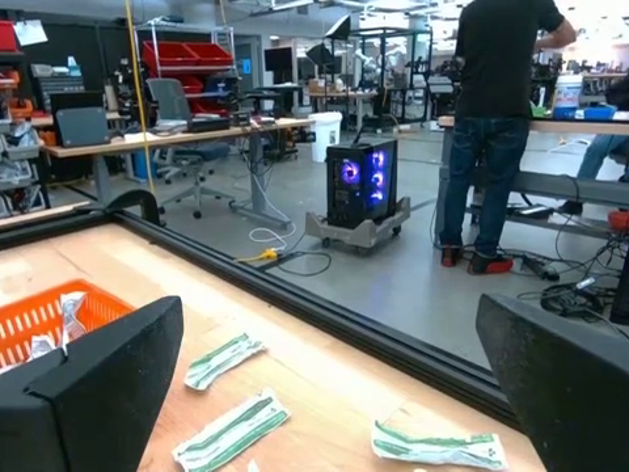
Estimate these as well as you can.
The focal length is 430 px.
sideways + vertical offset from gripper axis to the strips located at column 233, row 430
It's 4.8 cm left and 17.8 cm down.
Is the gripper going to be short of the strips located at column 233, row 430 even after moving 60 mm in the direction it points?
yes
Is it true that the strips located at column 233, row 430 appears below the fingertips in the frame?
Yes.
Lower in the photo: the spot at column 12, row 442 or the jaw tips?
In the photo, the spot at column 12, row 442 appears lower than the jaw tips.
